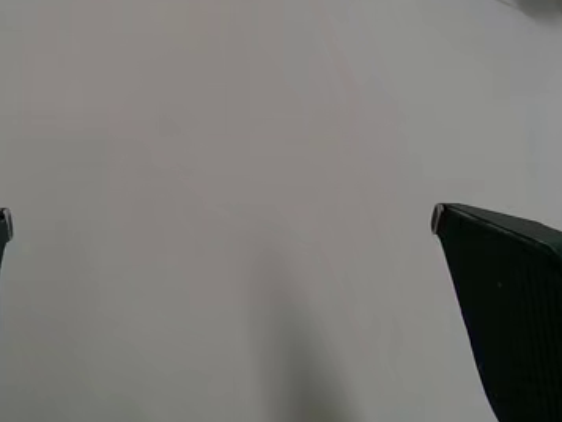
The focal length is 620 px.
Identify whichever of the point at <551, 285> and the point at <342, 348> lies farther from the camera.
The point at <342, 348>

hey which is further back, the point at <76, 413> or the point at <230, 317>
The point at <230, 317>

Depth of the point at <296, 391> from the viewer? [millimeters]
141mm

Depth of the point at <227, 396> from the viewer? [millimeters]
135mm

